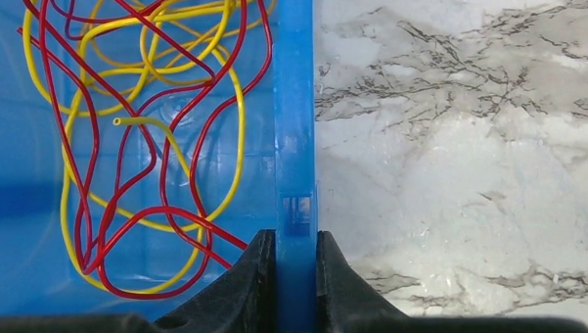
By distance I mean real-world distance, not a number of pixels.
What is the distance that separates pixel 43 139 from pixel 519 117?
10.25 inches

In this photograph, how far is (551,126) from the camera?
0.236 meters

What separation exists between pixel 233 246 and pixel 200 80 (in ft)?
0.300

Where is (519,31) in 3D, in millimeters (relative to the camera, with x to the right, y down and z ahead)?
(128, -77, 238)

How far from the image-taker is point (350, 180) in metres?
0.257

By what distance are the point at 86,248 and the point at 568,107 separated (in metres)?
0.281

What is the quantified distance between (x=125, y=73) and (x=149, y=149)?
0.139 feet

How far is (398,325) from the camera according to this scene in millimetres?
32

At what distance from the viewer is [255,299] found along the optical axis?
87 millimetres

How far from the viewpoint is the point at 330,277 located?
0.096 m

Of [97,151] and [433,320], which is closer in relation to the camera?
[433,320]

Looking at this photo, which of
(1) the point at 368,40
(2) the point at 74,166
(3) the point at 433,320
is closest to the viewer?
(3) the point at 433,320

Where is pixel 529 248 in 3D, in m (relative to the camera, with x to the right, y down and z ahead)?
(0.138, 0.048, 0.239)

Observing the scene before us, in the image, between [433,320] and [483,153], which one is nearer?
[433,320]

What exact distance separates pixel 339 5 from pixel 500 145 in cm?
12.5

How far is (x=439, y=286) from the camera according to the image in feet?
0.817

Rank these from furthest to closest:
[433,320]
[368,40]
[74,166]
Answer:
1. [368,40]
2. [74,166]
3. [433,320]

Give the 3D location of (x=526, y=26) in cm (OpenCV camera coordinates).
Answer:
(13.3, -7.9, 23.7)

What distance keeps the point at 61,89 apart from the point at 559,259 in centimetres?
29.4

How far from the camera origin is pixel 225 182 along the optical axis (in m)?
0.232

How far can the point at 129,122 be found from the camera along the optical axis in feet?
0.770

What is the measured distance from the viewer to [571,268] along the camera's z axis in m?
0.235
